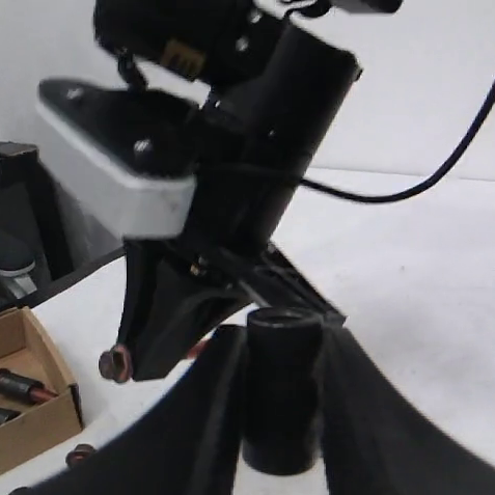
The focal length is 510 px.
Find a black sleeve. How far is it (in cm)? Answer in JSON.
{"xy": [281, 379], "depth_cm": 10.6}
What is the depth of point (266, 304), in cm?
21.0
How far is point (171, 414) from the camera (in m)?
0.08
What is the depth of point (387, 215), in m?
0.69
